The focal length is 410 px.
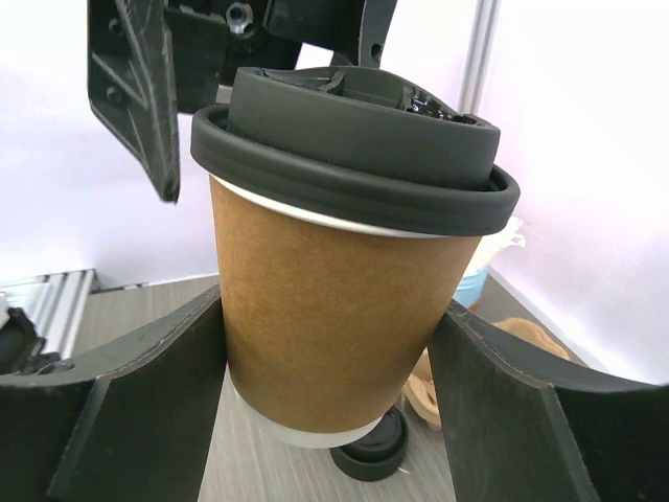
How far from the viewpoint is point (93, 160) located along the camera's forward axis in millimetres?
646

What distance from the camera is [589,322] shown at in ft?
2.056

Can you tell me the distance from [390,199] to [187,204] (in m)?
0.717

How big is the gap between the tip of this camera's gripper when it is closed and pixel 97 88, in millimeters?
148

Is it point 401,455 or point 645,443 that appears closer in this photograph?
point 645,443

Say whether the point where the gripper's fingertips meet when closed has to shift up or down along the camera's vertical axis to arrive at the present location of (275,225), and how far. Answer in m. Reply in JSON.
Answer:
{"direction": "up", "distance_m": 0.023}

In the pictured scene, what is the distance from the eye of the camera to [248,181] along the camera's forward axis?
0.081m

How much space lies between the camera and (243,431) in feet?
1.582

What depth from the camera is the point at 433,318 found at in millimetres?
109

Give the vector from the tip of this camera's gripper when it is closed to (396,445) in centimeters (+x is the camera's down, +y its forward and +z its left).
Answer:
(19.0, 28.6, -6.8)

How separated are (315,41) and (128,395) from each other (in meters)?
0.208

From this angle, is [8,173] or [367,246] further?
[8,173]

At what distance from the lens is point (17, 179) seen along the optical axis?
625mm

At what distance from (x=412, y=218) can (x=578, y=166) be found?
0.644m

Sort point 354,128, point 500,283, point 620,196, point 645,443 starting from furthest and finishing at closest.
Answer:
point 500,283 → point 620,196 → point 354,128 → point 645,443

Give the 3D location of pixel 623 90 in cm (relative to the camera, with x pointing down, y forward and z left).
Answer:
(-20.8, 52.6, -37.4)

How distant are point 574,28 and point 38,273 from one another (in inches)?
37.25

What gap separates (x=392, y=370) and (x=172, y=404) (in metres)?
0.057

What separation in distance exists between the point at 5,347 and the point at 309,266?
0.482 metres

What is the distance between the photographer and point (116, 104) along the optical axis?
191 millimetres

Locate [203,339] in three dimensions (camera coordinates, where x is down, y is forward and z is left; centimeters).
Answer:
(2.5, 11.4, 3.7)

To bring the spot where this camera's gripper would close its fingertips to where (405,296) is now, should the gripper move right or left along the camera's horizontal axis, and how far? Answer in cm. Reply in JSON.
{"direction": "right", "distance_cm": 1.8}

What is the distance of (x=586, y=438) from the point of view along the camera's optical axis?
5.5 centimetres

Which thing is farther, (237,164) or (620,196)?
(620,196)

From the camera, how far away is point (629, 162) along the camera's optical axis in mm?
531

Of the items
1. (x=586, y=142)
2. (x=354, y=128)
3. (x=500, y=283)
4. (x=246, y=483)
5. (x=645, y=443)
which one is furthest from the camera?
(x=500, y=283)

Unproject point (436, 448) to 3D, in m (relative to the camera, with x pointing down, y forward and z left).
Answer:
(0.229, 0.471, -0.116)
